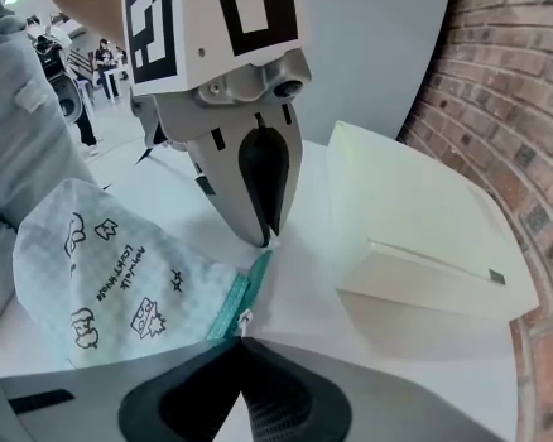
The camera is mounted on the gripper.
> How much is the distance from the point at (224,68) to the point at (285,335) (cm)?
16.0 cm.
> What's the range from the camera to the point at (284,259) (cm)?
16.9 cm.
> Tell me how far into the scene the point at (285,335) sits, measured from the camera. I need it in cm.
12.4 cm.
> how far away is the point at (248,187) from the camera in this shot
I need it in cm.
13.3 cm.
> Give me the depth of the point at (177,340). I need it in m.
0.090 m.
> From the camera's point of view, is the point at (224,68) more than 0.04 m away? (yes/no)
Yes.
